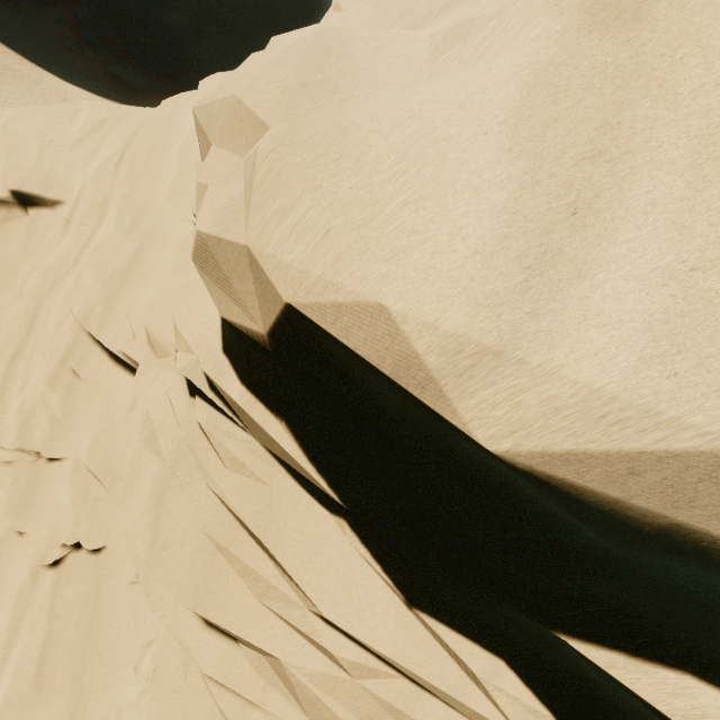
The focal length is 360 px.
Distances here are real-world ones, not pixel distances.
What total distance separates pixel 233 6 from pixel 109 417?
37.4m

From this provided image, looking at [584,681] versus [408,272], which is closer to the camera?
[408,272]

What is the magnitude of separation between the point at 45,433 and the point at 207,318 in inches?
265

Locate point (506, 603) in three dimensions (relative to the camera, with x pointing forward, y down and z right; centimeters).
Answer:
(272, 184, 111)

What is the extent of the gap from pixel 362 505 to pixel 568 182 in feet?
9.87

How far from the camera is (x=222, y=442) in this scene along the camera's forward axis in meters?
4.34

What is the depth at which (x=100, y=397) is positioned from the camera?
7.93 metres

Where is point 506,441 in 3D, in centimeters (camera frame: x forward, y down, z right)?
(153, 35, 62)

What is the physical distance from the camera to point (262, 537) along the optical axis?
381cm

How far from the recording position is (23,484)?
7.91m

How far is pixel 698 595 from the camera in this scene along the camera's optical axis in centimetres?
175

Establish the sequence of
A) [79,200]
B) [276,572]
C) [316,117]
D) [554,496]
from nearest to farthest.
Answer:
[554,496], [316,117], [276,572], [79,200]

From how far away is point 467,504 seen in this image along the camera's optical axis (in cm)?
240

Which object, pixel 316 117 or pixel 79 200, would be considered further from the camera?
pixel 79 200

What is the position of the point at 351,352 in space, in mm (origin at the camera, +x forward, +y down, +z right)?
(2104, -43, -49)

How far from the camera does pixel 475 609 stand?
343 cm

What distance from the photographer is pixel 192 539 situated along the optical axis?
14.6 feet

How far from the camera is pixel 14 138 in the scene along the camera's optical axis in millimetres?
10883

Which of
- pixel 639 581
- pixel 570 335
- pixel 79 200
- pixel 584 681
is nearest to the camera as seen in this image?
pixel 570 335

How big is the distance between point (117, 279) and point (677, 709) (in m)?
11.3

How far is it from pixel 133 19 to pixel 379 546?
41.9 metres

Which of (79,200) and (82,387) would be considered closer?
(82,387)

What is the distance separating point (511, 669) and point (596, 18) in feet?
15.7
